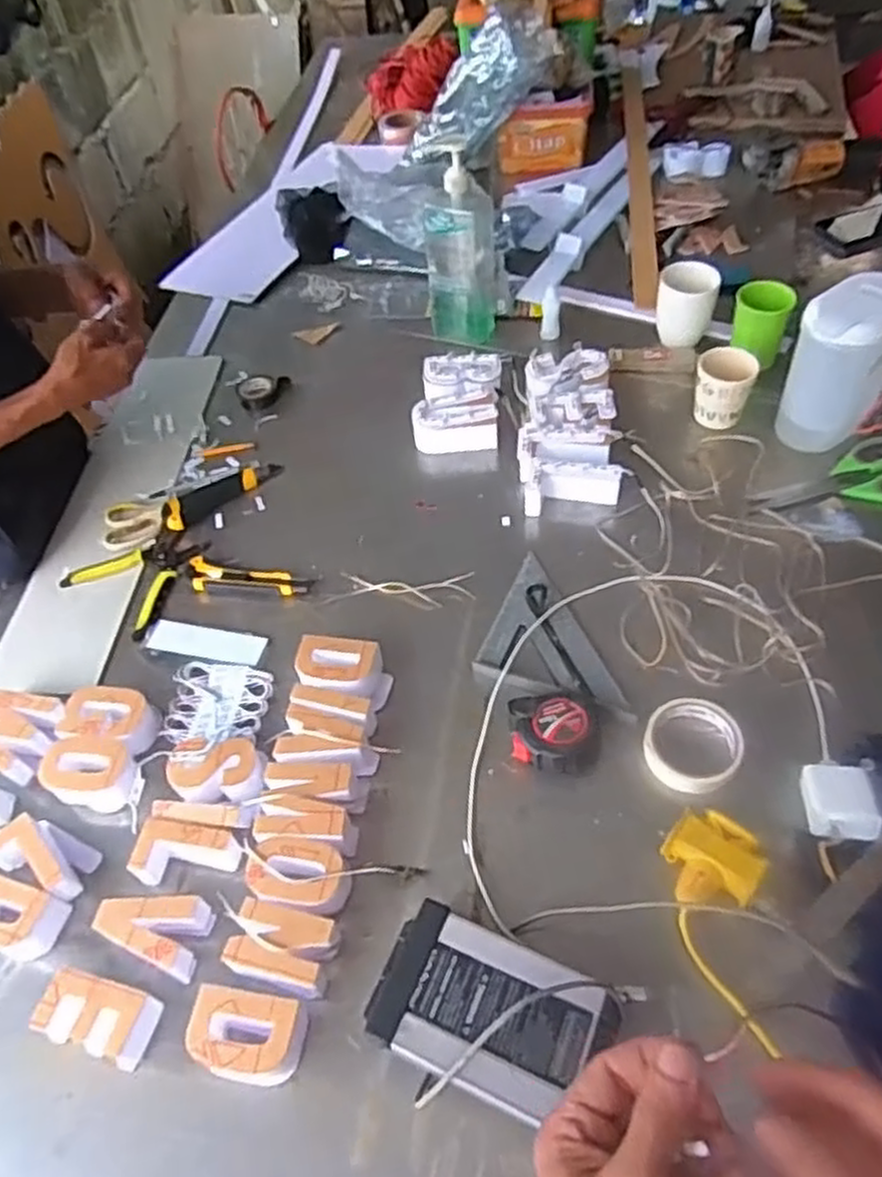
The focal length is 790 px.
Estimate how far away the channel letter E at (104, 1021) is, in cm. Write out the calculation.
Edges: (42, 995), (151, 1038)
Real size: about 9.6 cm
Apparent size = sqrt((151 - 42)^2 + (1038 - 995)^2) = 117 px
Depth = focal length * real size / apparent size = 790 * 9.6 / 117 = 64.8 cm
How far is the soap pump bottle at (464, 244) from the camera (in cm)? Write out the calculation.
Edges: (455, 144), (464, 344)
Real size: about 28.5 cm
Apparent size = sqrt((464 - 455)^2 + (344 - 144)^2) = 200 px
Depth = focal length * real size / apparent size = 790 * 28.5 / 200 = 112.6 cm
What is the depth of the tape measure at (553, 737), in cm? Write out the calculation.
Edges: (510, 732), (599, 732)
Real size: about 8.6 cm
Apparent size = 599 - 510 = 89 px
Depth = focal length * real size / apparent size = 790 * 8.6 / 89 = 76.3 cm
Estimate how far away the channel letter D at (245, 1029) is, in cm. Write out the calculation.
Edges: (187, 1025), (303, 1048)
Real size: about 9.4 cm
Apparent size = sqrt((303 - 187)^2 + (1048 - 1025)^2) = 118 px
Depth = focal length * real size / apparent size = 790 * 9.4 / 118 = 62.9 cm
